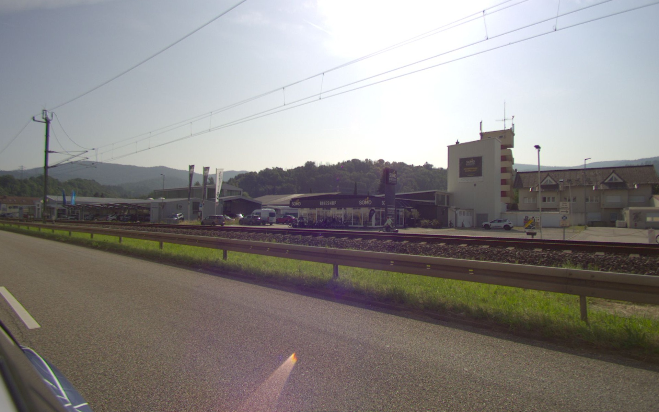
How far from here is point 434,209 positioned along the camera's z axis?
161 ft

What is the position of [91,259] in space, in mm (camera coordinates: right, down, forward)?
(-7675, 1735, 11277)

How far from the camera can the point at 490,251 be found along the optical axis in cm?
875

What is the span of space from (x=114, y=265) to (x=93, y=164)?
3457 cm

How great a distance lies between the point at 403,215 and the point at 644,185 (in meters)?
51.6

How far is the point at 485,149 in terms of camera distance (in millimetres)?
57658

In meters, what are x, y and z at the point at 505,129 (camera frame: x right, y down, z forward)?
(41.76, -16.75, 78.91)

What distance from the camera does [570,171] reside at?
239 ft

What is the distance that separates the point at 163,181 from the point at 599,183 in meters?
80.0

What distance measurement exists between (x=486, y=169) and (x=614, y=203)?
92.9 ft

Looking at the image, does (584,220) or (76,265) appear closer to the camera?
(76,265)

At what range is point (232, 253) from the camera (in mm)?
10590

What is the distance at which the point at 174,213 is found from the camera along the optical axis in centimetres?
6641

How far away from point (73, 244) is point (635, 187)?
269ft

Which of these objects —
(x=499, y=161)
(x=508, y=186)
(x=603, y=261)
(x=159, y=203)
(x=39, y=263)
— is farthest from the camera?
(x=508, y=186)

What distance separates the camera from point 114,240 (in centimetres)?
1707

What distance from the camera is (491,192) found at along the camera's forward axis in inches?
2242

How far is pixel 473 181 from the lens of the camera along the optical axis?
58755mm

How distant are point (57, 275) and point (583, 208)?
273ft

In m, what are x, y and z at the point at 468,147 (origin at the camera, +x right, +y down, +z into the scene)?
(25.03, -9.58, 59.37)

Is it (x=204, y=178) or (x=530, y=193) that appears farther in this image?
(x=530, y=193)

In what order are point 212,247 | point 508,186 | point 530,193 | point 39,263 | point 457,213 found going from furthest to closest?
1. point 508,186
2. point 530,193
3. point 457,213
4. point 39,263
5. point 212,247

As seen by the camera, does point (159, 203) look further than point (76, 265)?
Yes
